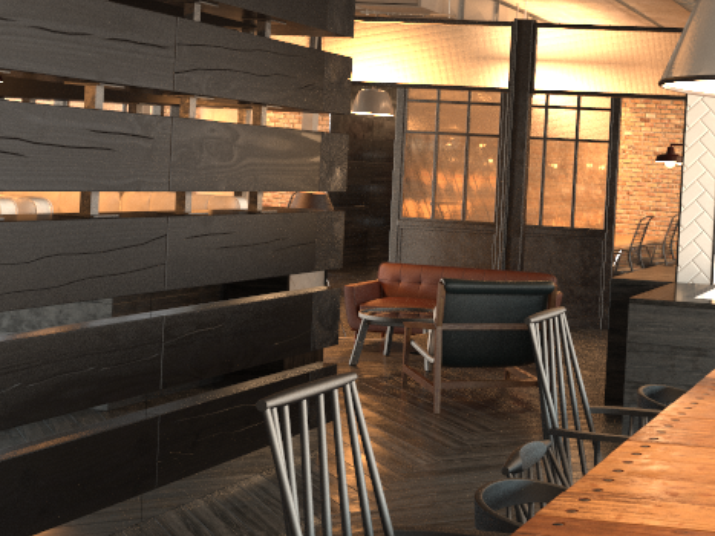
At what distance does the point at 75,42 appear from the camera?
15.7ft

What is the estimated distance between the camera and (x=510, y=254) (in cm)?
1114

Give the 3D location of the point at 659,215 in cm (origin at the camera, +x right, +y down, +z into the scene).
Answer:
(361, -63, 1531)

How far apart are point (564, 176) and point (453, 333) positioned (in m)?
4.55

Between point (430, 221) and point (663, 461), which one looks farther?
point (430, 221)

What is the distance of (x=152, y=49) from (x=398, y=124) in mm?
7578

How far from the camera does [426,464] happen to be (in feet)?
21.0

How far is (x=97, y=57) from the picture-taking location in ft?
16.0

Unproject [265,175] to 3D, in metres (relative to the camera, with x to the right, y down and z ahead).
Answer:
(-0.37, -0.41, 5.98)

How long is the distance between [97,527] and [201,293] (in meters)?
1.02

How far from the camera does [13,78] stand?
23.3ft

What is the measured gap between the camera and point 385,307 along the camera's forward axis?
1035 centimetres

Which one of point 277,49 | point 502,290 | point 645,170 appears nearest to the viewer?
point 277,49

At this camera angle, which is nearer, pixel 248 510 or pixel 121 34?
pixel 121 34

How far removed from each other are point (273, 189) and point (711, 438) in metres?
3.23

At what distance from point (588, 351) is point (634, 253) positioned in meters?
2.95

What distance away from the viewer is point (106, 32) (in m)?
4.92

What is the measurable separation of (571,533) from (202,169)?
344 cm

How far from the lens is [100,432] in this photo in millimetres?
5096

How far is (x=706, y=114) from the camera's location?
24.2 ft

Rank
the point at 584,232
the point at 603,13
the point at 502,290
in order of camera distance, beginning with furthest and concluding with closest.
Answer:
the point at 603,13, the point at 584,232, the point at 502,290

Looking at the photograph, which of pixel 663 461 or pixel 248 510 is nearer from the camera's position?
pixel 663 461

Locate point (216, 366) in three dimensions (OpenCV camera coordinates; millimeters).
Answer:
(-544, 410, 5757)
